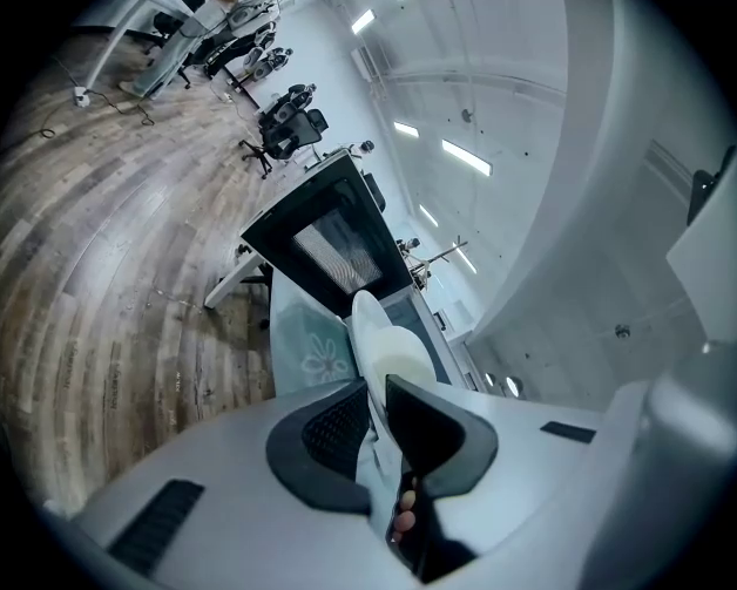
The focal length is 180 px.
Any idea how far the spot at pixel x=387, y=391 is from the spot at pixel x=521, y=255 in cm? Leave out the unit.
217.4

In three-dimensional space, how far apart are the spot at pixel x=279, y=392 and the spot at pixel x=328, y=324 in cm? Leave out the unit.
21.0

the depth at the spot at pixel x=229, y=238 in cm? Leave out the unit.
116.5

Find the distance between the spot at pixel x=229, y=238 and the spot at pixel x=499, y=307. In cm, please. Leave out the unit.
372.6

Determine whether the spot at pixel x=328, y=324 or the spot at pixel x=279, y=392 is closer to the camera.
spot at pixel x=279, y=392

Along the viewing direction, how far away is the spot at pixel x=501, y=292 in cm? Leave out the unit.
233.5

